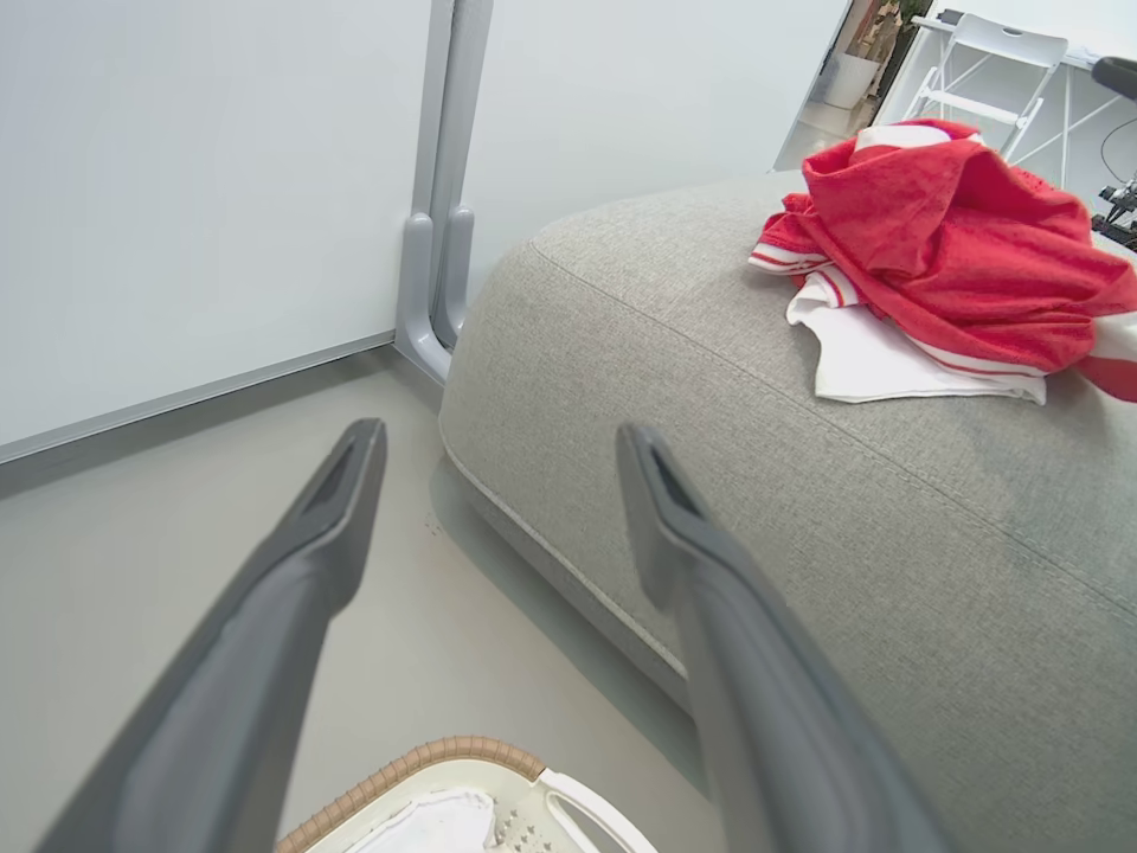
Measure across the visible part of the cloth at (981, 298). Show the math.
Actual size ≈ 11.4 cm
Edges: (944, 367), (1044, 183)
Apparent size = sqrt((1044 - 944)^2 + (367 - 183)^2) = 209 px
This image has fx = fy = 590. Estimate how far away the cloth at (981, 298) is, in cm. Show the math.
Distance = focal length * actual size / apparent size = 590 * 11.4 / 209 = 32.2 cm
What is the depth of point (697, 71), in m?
0.880
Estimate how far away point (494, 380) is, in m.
0.466
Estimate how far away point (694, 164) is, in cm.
103.7
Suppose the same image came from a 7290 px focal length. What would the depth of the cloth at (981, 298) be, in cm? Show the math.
Distance = focal length * actual size / apparent size = 7290 * 11.4 / 209 = 397.6 cm
